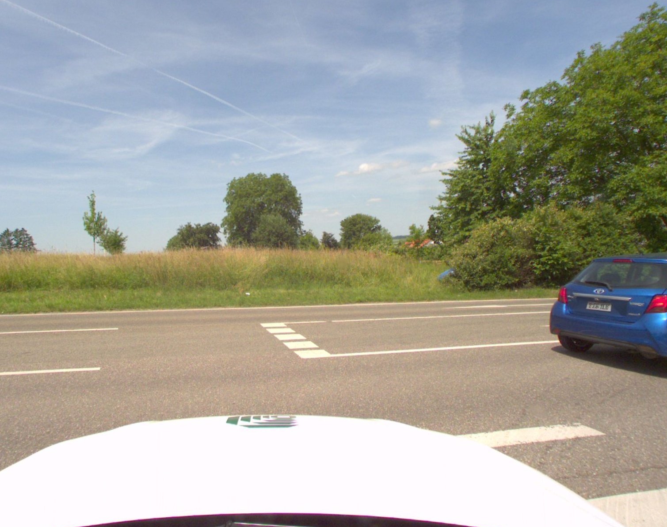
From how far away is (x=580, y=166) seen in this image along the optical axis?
20.2 meters

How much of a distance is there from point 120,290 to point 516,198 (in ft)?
71.5

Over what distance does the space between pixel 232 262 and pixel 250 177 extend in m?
62.2

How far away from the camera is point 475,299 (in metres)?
14.8

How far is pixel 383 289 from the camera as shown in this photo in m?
15.8

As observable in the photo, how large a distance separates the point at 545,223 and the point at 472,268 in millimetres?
3613

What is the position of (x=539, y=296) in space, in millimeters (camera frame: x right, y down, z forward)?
(2895, 471, 6951)

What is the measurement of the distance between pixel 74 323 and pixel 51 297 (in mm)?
4133

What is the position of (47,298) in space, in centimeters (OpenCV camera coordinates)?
(-823, 102, 1105)

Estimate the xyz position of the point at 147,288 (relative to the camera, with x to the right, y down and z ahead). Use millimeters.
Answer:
(-5948, 812, 12773)

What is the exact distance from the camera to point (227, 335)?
7.59 metres

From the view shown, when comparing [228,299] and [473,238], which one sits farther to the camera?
[473,238]

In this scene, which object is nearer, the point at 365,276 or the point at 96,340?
the point at 96,340

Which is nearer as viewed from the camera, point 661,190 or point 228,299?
point 228,299

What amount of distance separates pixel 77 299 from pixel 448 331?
9856 mm

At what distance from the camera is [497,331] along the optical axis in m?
8.80

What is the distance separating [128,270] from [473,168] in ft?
70.9

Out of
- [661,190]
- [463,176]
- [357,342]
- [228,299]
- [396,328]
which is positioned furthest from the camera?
[463,176]

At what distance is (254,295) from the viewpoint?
1326 centimetres

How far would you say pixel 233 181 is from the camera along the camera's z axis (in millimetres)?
74351

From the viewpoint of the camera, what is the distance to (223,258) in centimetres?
1554

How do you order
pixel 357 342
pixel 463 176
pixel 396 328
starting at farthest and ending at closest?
pixel 463 176 → pixel 396 328 → pixel 357 342

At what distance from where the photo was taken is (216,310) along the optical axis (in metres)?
11.1
